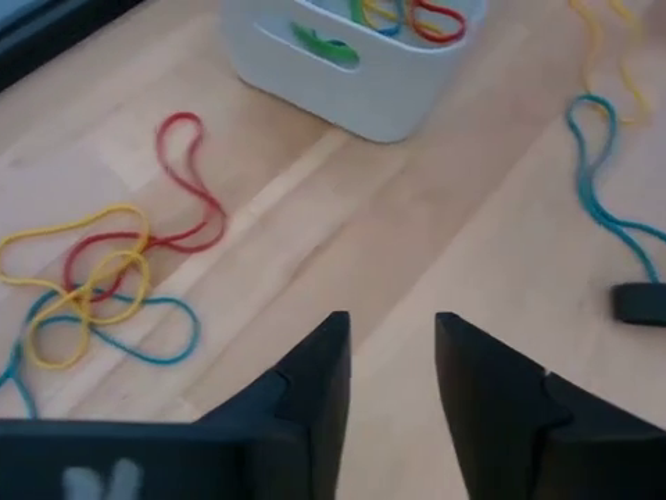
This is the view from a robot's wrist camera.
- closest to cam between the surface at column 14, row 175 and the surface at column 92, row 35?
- The surface at column 14, row 175 is the nearer one.
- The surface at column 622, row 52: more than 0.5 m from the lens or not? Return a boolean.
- false
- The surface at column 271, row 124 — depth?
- 0.259 m.
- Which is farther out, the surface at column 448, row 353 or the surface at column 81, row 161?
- I think the surface at column 81, row 161.
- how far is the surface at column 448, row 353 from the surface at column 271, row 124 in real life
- roughly 0.201 m
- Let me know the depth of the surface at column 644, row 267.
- Roughly 0.249 m.
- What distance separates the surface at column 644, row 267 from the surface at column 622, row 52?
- About 0.159 m, straight-line.
